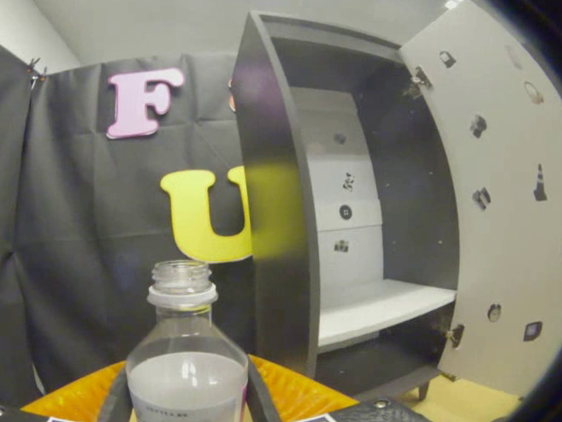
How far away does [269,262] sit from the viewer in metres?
0.539

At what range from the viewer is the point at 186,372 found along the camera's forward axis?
89 mm

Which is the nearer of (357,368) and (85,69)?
(357,368)

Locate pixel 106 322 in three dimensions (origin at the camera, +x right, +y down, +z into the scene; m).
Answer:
(-0.489, 0.382, 0.621)

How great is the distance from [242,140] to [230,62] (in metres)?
0.582

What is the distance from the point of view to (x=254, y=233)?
641 mm

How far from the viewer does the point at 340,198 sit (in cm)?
73.8

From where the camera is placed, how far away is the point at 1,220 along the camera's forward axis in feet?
1.569

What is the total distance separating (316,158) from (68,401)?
742mm

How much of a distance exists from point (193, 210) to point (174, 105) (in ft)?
1.443

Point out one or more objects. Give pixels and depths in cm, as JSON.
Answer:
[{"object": "bottle", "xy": [186, 391], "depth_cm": 8.4}, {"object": "cabinet", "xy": [326, 203], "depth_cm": 72.1}]

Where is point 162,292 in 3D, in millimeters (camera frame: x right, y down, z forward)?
(-48, 39, 102)

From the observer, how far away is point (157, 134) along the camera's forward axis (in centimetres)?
79.6

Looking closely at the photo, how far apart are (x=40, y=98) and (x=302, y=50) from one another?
963 mm

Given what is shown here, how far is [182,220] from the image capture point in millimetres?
746

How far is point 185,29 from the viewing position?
163.1cm

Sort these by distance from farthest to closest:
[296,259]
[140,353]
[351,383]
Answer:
[351,383] → [296,259] → [140,353]
